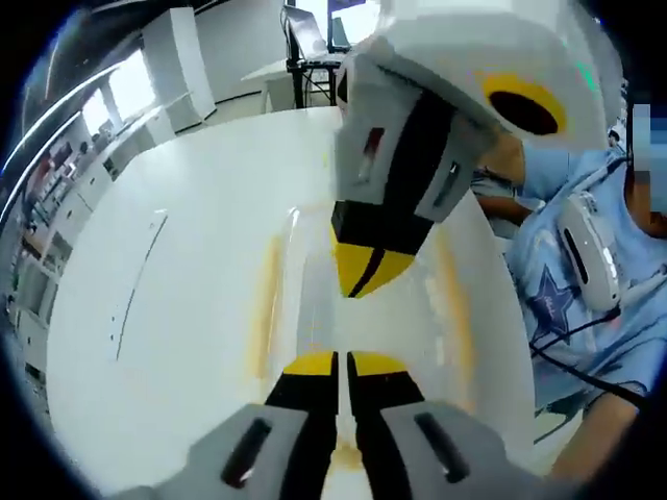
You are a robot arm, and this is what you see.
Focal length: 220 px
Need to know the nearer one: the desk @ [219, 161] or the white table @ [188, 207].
the white table
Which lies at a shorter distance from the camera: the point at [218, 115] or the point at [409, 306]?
the point at [409, 306]
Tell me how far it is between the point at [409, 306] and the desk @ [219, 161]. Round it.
48 cm
